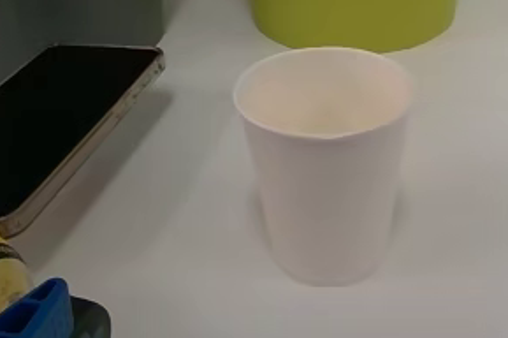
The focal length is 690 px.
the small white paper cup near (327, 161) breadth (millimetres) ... 57
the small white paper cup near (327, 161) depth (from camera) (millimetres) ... 249
